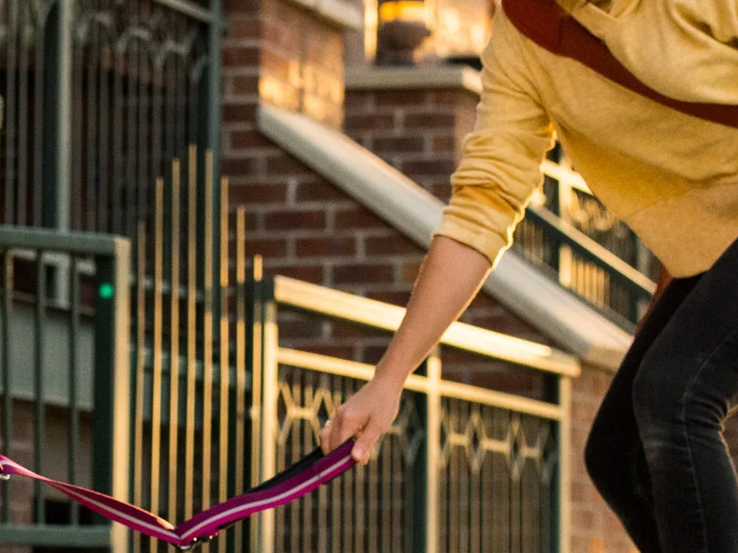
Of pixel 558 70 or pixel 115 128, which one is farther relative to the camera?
pixel 115 128

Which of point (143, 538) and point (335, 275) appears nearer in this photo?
point (143, 538)

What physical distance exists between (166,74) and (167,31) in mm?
424

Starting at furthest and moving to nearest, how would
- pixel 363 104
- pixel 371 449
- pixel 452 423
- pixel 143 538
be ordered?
pixel 363 104 → pixel 452 423 → pixel 143 538 → pixel 371 449

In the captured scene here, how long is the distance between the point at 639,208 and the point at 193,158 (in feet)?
15.3

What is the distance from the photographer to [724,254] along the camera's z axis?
5.07m

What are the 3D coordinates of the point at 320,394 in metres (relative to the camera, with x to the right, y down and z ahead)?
(-0.17, 0.42, 9.87)

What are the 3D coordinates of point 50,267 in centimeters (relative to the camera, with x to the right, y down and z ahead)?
(-132, -4, 1151)

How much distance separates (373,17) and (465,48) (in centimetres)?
194

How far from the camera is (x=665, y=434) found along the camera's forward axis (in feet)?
16.0

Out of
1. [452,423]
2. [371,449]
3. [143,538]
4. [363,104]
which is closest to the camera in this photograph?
[371,449]

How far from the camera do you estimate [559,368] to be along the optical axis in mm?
11443

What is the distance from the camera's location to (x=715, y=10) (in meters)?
5.03

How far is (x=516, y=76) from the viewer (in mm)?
5336

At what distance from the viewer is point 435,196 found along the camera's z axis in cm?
1332

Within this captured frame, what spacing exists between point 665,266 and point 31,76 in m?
7.51

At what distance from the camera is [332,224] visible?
12.2 metres

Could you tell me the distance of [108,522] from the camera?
890 cm

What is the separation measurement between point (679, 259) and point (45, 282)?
4767 millimetres

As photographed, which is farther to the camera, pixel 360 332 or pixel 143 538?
pixel 360 332

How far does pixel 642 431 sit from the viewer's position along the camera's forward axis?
493 centimetres

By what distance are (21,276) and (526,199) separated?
20.6 ft

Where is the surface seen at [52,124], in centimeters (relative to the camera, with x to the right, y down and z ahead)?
(-125, -61, 1102)
